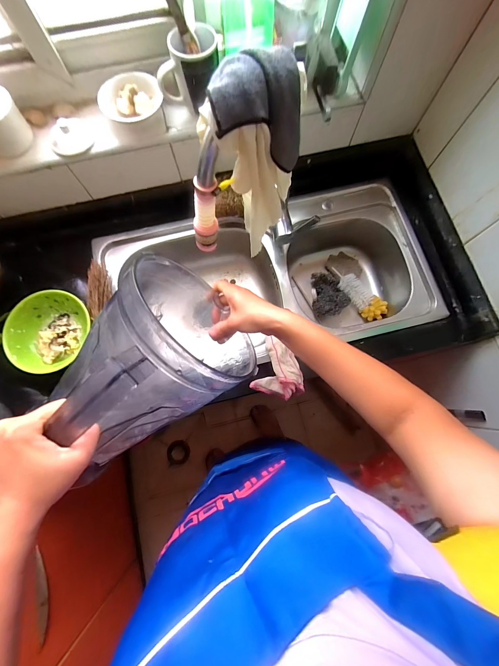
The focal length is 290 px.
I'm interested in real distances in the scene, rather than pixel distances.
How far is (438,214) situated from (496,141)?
172mm

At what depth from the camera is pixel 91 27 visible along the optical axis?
0.487 metres

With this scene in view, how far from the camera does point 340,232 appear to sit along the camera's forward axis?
31.24 inches

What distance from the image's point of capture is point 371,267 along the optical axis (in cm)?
79.2

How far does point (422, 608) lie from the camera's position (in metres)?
0.145

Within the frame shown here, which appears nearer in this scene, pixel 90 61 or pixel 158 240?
pixel 90 61

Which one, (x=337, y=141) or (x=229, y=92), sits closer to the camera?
(x=229, y=92)

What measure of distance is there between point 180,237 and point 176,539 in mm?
628

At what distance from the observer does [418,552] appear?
0.176 meters

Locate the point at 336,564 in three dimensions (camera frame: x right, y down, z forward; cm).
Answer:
(5.7, 15.1, 18.6)

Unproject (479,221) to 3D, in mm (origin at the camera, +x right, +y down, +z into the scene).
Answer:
(449, -217, 558)

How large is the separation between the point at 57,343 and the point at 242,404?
861mm

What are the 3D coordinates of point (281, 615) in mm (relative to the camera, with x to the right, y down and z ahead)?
(19, 170, 172)

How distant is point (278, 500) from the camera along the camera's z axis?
0.294 metres

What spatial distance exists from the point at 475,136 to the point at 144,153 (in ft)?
2.047

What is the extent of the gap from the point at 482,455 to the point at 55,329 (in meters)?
0.711

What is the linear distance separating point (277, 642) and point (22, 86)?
819mm

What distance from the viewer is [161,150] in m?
0.569

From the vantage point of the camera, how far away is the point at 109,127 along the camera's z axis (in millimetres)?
537

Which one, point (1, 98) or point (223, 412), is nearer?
point (1, 98)

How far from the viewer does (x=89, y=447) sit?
0.885 ft

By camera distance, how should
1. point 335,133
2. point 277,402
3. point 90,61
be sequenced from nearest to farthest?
point 90,61, point 335,133, point 277,402

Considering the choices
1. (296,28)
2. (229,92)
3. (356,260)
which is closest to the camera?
(229,92)
